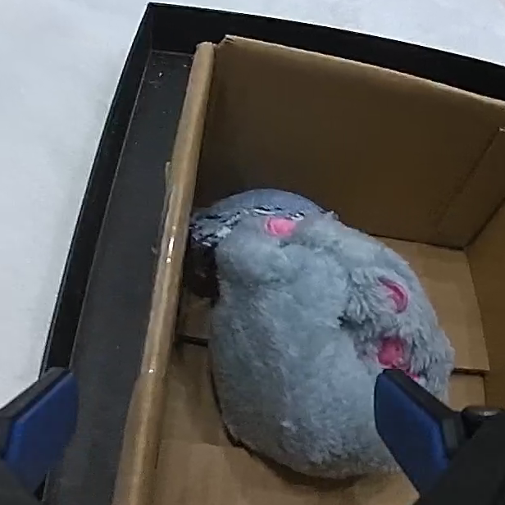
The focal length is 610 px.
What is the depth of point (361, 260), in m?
0.188
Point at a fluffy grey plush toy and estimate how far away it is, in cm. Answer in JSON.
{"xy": [319, 307], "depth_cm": 17.7}
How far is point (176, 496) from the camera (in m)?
0.195
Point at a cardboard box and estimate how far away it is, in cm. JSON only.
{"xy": [474, 184], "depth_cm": 24.3}
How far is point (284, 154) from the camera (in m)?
0.238
